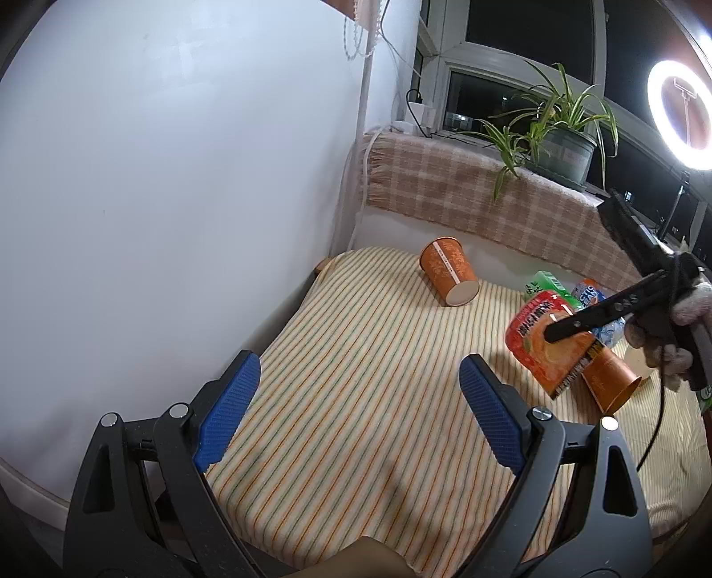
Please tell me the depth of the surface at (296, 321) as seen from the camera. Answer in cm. Maybe 32.6 centimetres.
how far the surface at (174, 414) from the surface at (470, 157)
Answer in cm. About 46.8 centimetres, straight-line.
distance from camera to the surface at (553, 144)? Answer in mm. I'd estimate 378 millimetres.
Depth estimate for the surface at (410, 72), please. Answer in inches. Estimated at 21.2 inches.
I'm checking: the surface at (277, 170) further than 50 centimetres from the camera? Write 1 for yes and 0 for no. 0
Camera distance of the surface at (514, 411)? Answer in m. Roughly 0.071 metres.
